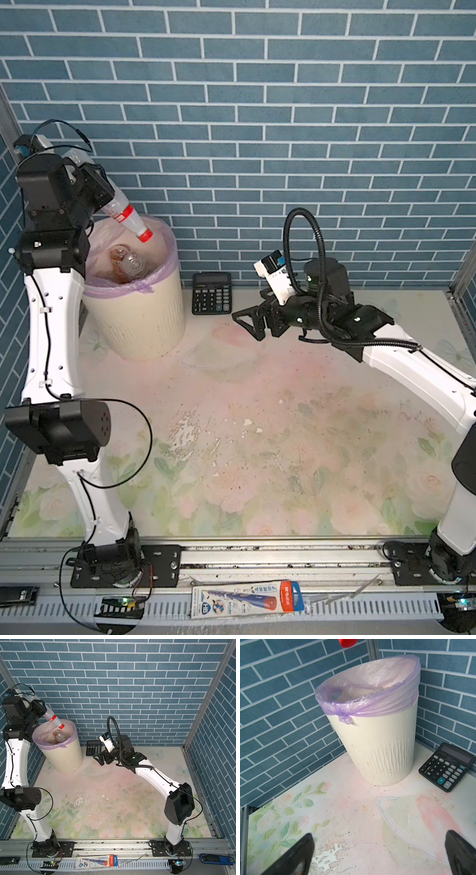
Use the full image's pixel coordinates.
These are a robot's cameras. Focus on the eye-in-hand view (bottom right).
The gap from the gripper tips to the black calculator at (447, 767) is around 42.7 centimeters.
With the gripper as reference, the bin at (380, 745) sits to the right.
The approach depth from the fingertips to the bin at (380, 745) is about 25.3 centimeters.
